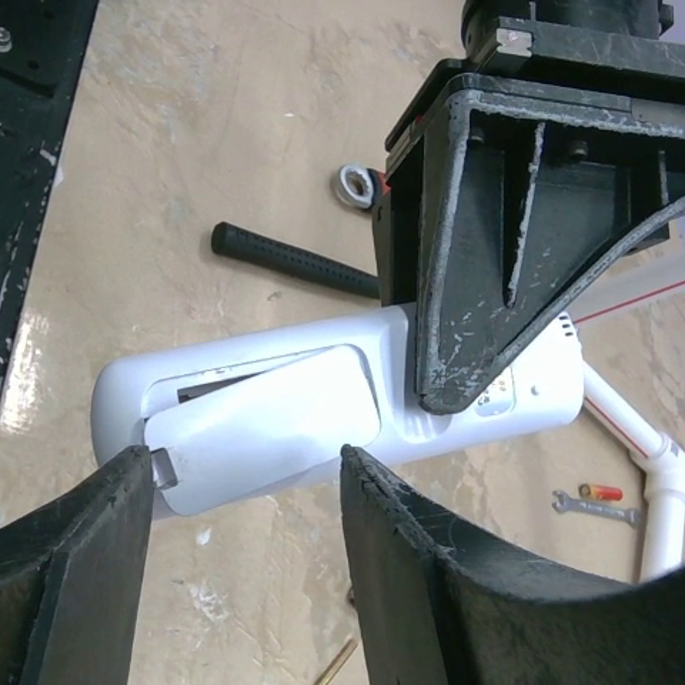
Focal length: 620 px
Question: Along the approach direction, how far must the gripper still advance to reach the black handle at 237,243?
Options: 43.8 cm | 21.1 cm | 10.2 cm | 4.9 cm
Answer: 21.1 cm

